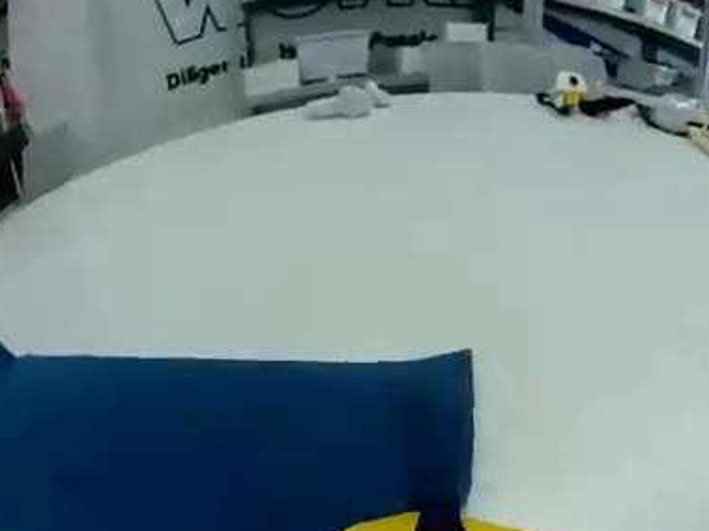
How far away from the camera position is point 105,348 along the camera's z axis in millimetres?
227

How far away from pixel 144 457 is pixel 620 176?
0.501 metres

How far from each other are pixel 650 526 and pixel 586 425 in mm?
53

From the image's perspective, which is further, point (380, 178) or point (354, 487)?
point (380, 178)

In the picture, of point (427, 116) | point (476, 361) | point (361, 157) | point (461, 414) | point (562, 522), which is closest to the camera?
point (562, 522)

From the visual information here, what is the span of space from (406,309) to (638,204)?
280 millimetres

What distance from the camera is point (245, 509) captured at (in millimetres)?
121

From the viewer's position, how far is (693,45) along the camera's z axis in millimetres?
2036

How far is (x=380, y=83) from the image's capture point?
187.3 cm

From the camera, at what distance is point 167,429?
156mm

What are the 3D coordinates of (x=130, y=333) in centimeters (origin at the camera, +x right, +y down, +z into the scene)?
(-15.4, 3.8, 23.5)

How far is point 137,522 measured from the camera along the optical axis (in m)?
0.118

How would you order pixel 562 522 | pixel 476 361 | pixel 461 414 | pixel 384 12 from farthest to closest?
1. pixel 384 12
2. pixel 476 361
3. pixel 461 414
4. pixel 562 522

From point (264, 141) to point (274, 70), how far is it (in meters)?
1.403

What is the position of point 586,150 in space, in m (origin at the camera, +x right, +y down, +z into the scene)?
(0.309, -0.175, 0.471)

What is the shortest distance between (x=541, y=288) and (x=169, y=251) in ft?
0.983

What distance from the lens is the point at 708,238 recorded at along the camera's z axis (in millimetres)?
257

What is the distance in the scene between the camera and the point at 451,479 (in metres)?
0.120

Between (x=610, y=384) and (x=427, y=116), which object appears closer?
(x=610, y=384)

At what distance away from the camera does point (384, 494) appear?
12.0 cm

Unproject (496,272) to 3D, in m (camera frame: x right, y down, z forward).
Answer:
(0.088, 0.003, 0.236)

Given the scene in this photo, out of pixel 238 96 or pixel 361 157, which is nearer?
pixel 361 157

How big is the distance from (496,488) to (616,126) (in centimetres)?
78.7
